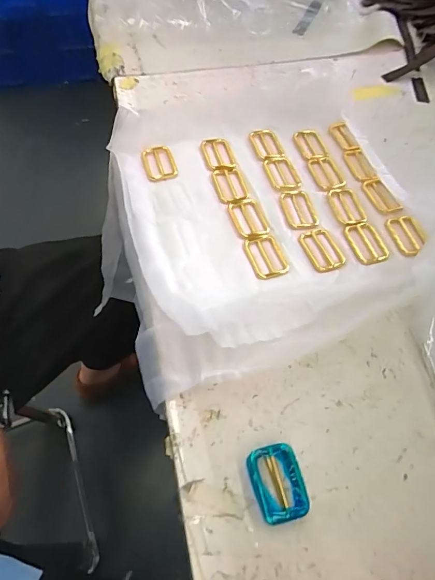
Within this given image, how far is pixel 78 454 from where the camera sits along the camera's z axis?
3.067ft

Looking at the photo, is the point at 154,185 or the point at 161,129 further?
the point at 161,129

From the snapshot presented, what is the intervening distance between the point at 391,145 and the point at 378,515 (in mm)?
378

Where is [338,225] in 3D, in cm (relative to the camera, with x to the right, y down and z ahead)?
(11.6, -6.2, 36.6)

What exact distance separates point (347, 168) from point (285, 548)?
1.141 feet

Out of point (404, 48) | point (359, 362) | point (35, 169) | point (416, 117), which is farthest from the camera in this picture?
point (35, 169)

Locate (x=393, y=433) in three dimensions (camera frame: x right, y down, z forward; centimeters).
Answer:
(12.6, 10.3, 27.3)

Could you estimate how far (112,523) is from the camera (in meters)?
0.883

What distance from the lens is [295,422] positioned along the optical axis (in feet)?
0.904

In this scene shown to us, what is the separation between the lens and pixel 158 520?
0.890 metres

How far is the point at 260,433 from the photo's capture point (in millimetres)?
269

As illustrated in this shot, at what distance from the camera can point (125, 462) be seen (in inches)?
37.16

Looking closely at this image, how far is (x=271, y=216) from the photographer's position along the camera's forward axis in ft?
1.210

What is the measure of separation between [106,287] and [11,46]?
5.499ft

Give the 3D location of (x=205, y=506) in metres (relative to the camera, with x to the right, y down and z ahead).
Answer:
(-0.008, 0.138, 0.244)

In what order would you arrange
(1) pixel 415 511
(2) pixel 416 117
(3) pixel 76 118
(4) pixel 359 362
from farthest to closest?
(3) pixel 76 118 > (2) pixel 416 117 > (4) pixel 359 362 > (1) pixel 415 511

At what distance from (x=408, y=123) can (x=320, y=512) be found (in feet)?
1.390

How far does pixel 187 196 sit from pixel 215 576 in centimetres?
30.1

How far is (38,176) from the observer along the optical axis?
2116 mm

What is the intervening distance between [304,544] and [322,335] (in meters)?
0.136

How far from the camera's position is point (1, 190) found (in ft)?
7.161

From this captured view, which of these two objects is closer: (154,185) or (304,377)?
(304,377)

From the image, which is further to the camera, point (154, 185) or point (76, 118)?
point (76, 118)
